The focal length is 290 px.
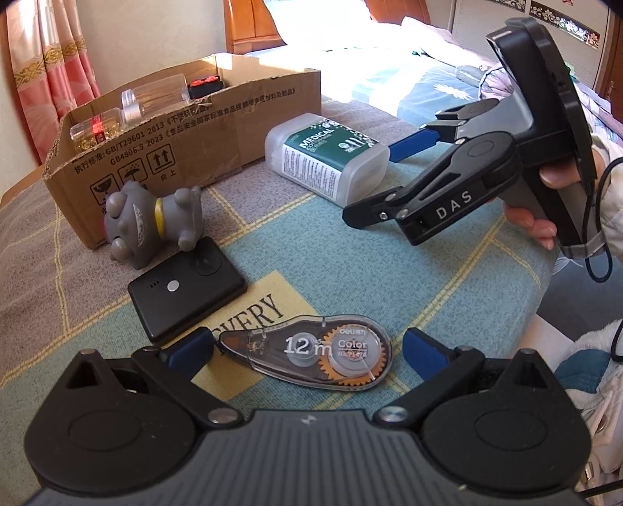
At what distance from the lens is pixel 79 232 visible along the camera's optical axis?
0.560 ft

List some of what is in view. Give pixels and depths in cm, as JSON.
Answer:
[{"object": "correction tape", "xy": [312, 354], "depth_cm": 13.4}]

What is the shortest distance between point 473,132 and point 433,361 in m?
0.146

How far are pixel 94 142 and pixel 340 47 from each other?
1.407 metres

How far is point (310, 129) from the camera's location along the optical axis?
220 millimetres

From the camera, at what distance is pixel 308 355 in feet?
0.440

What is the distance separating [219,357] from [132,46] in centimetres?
147.8

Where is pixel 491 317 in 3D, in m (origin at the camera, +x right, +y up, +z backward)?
(0.119, -0.036, -0.158)

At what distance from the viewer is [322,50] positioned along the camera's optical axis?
1129 mm

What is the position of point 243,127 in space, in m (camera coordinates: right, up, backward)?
(-0.053, 0.112, -0.221)

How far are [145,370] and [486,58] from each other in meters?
1.966

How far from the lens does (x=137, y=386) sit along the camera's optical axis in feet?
0.257

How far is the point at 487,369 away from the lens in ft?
0.259

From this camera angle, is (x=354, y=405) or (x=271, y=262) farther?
(x=271, y=262)

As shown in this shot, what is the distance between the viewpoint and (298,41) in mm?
1089

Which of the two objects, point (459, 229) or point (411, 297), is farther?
point (459, 229)

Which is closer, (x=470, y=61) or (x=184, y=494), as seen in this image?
(x=184, y=494)

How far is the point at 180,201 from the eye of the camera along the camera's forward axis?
0.157 metres
